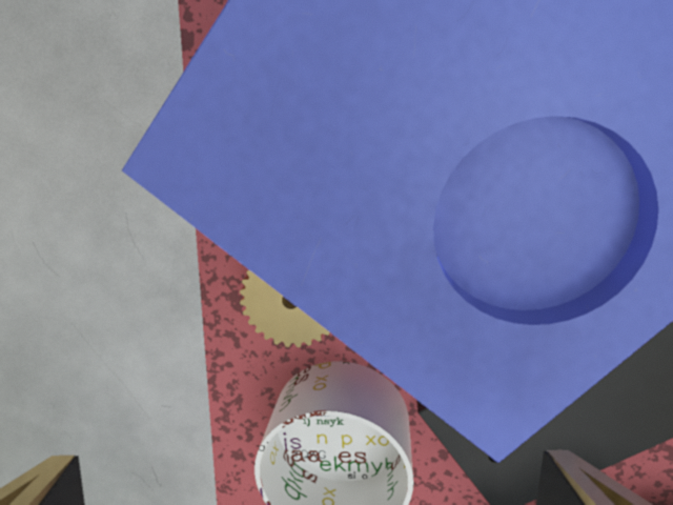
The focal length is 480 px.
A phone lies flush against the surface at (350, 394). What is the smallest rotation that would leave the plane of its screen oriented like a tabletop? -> 90 degrees
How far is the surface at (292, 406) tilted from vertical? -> 0 degrees
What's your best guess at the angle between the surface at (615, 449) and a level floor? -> 0 degrees
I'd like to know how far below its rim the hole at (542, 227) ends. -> 9 mm
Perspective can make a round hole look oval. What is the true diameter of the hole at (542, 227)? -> 51 mm
